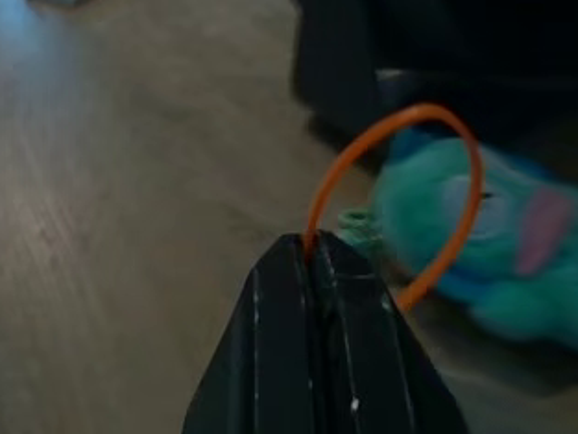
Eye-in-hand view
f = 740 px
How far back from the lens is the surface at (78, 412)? 8.6 in
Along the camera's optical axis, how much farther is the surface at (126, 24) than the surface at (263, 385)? 15.3 in
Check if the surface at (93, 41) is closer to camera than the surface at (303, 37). no
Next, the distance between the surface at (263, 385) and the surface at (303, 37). 10.2 in
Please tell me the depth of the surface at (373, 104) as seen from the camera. 11.5 in
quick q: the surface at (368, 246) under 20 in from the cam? yes
